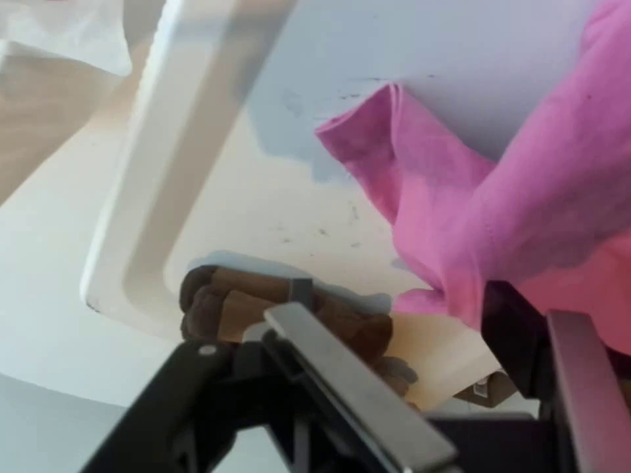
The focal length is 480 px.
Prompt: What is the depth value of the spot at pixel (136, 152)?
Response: 23.8 cm.

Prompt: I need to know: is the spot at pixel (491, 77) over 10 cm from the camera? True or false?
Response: True.

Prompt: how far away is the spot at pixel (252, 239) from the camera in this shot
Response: 28.1 cm.

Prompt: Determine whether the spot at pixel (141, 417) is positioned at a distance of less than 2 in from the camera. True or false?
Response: False.

